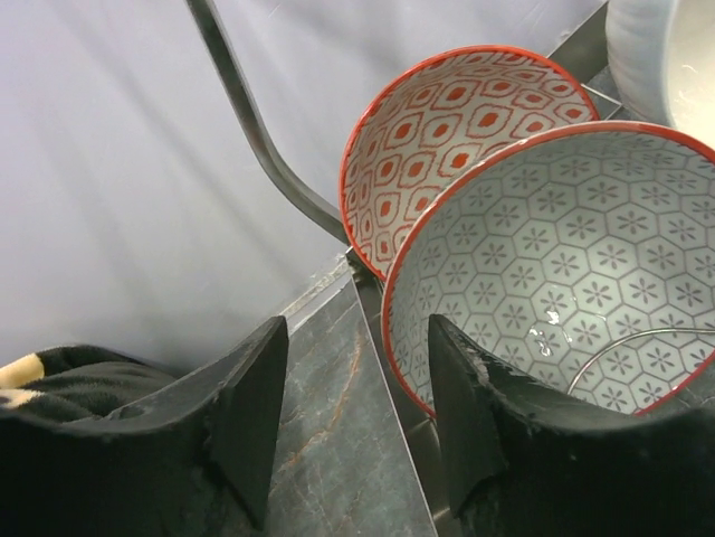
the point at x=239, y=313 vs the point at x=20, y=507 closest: The point at x=20, y=507.
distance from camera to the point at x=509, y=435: 0.069 meters.
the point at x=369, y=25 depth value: 0.264 meters.
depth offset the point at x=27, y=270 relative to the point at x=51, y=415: 0.079 meters.
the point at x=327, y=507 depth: 0.283 meters.
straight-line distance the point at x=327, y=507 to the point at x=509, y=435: 0.255 meters.
